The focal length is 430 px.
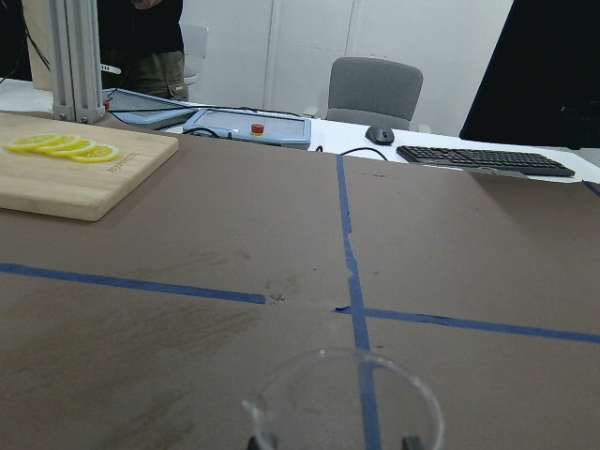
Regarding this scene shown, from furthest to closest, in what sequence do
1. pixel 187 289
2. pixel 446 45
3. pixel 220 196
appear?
pixel 446 45 > pixel 220 196 > pixel 187 289

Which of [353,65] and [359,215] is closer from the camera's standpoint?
[359,215]

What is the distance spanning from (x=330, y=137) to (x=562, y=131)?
1.851ft

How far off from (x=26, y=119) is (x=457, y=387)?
0.615m

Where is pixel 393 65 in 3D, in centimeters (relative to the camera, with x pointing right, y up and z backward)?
(43.3, 74.5, -203.9)

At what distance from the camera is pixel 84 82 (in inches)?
24.28

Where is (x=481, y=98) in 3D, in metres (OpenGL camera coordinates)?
(0.292, 0.202, -0.703)

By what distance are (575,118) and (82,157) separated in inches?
31.32

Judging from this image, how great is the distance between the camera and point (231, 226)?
429mm

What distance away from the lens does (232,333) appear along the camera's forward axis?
293mm

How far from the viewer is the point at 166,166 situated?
55.1cm

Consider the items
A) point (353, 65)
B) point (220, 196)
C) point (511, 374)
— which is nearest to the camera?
point (511, 374)

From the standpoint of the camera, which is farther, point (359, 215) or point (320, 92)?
point (320, 92)

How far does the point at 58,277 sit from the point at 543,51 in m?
0.736

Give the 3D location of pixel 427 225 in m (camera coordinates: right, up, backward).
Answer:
(0.143, -0.002, -0.491)

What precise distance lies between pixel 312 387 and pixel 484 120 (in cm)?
61.7

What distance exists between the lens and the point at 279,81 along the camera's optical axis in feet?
8.170

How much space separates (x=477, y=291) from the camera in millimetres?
379

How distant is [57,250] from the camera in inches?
13.88

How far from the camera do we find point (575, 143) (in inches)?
31.69

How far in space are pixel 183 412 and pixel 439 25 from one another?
8.396 feet

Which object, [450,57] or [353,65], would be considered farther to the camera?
[450,57]

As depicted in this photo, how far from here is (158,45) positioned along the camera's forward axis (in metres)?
1.550
